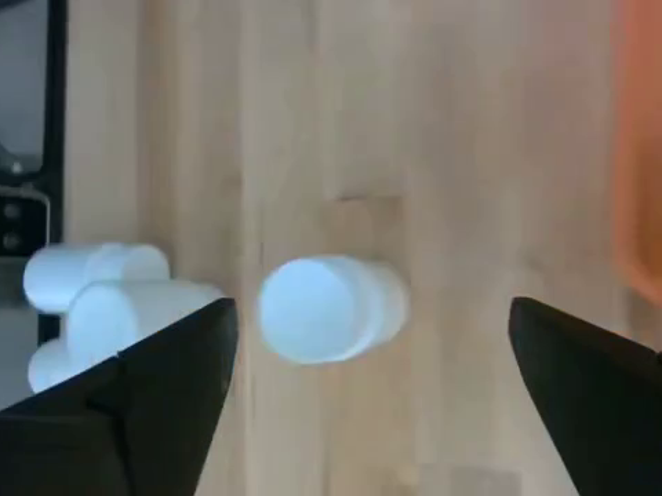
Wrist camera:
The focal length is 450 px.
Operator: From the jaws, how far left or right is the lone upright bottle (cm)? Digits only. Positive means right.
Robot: -1.7
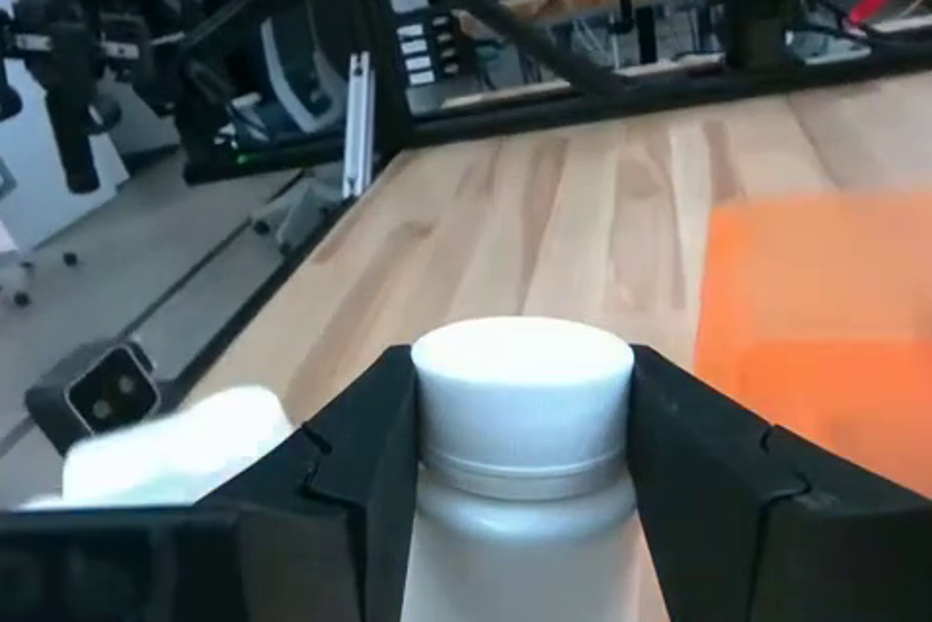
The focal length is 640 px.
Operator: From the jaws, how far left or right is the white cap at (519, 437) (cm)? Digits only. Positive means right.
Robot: -0.3
